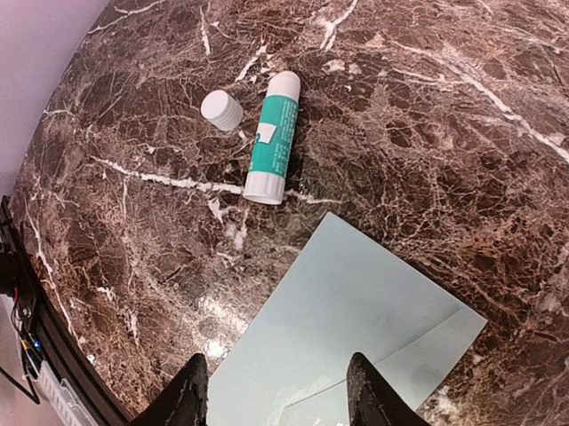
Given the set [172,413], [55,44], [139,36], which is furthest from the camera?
[55,44]

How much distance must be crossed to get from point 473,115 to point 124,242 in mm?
279

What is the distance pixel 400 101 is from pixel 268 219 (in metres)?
0.11

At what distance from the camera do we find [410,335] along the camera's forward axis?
0.14m

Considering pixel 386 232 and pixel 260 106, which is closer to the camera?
pixel 386 232

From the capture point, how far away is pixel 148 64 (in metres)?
0.29

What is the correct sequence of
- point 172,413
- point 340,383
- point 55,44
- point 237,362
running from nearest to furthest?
point 172,413 → point 340,383 → point 237,362 → point 55,44

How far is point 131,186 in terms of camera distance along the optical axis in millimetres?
253

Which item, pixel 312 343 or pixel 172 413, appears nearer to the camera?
pixel 172 413

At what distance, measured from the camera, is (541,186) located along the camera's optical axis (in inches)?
4.98

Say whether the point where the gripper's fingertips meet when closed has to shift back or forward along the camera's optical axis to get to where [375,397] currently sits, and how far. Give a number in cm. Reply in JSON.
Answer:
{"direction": "back", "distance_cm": 2.8}

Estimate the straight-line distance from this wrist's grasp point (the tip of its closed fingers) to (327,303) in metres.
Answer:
0.08

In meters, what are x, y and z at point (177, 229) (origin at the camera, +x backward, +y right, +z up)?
(-0.220, -0.074, -0.012)

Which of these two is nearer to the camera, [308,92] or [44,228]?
[308,92]

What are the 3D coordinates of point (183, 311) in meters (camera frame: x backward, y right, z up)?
(-0.205, -0.066, -0.070)

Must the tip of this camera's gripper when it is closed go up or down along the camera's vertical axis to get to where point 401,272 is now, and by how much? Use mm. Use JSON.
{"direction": "up", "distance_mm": 21}

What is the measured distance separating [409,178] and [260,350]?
0.442ft

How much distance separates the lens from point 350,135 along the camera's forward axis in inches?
7.08

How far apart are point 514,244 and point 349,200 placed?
0.10m

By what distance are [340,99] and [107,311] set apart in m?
0.26

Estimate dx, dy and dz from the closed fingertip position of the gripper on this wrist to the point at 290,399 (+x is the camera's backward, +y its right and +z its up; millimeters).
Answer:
(-67, 8, -60)

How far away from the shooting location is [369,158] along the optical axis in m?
0.17

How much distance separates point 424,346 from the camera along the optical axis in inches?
5.43

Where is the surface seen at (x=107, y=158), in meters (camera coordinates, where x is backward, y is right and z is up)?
(-0.280, -0.175, 0.057)

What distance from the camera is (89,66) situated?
14.20 inches

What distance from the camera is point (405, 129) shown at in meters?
0.17

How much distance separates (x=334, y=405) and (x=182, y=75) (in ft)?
0.94
